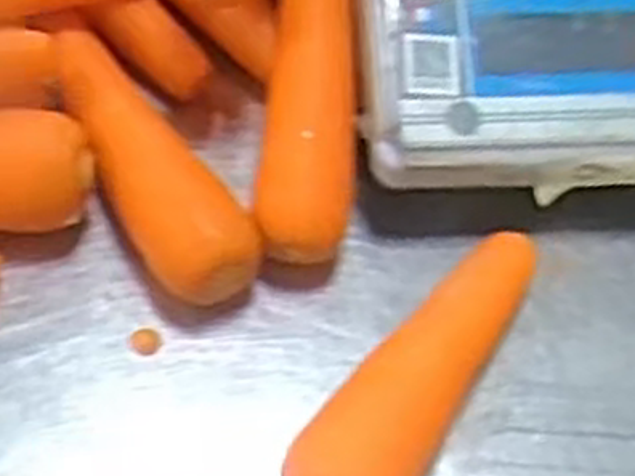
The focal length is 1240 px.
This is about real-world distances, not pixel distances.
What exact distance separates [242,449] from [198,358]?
4.8 centimetres

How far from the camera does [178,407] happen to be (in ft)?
1.699

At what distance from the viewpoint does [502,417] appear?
1.739 feet

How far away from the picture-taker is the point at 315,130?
1.813 ft

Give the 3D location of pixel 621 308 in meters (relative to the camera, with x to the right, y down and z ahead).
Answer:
(0.136, 0.032, 0.569)

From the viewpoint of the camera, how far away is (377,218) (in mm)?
594

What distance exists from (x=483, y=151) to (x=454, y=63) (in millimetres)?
42

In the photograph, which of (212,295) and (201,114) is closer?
(212,295)

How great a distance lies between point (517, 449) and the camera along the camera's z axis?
52.4 cm

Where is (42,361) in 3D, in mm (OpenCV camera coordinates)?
(-118, 53, 526)

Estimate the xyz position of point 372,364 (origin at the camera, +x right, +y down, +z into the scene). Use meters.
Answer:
(0.022, 0.051, 0.503)

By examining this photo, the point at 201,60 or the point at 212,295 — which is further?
the point at 201,60

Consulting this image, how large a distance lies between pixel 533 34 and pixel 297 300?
0.531ft

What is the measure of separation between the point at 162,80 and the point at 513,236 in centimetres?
18.8

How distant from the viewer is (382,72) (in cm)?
55.6

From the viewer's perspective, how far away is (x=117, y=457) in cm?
50.1

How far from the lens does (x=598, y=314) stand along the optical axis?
0.566 m

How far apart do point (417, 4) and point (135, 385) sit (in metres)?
0.212

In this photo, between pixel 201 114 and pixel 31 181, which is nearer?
pixel 31 181

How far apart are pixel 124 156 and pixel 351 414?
0.156m

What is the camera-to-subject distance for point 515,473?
51.7cm
